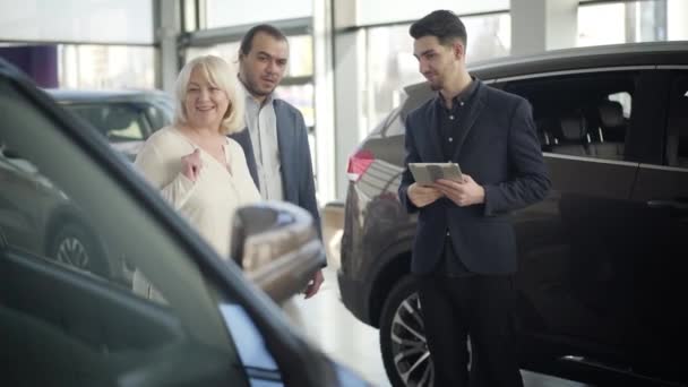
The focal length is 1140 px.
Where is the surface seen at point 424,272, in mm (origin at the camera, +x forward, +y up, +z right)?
(3658, -253, 260)

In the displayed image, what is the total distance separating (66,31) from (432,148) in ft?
34.5

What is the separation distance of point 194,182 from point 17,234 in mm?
1302

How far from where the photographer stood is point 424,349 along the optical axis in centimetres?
466

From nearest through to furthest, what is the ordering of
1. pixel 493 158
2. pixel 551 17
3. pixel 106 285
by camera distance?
1. pixel 106 285
2. pixel 493 158
3. pixel 551 17

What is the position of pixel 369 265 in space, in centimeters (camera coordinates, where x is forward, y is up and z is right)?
(489, -31, 11)

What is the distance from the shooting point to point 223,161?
10.6 ft

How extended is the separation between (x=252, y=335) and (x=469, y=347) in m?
2.97

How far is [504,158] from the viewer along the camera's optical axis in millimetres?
3561

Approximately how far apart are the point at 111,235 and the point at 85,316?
0.43ft

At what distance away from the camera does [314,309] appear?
295 inches

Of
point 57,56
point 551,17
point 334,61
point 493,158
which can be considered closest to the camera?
point 493,158

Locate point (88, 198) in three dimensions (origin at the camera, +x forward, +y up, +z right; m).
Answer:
(1.72, -0.01, -0.39)

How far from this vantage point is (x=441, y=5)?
984 cm

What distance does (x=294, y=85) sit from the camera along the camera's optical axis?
443 inches

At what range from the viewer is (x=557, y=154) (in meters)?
4.36

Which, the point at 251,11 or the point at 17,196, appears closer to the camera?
the point at 17,196

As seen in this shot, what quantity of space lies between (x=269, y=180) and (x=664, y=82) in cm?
148

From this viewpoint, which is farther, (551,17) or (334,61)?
(334,61)

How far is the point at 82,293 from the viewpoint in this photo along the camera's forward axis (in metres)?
1.68

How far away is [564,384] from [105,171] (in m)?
3.76

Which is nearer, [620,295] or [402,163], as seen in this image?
[620,295]

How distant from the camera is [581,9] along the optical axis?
322 inches
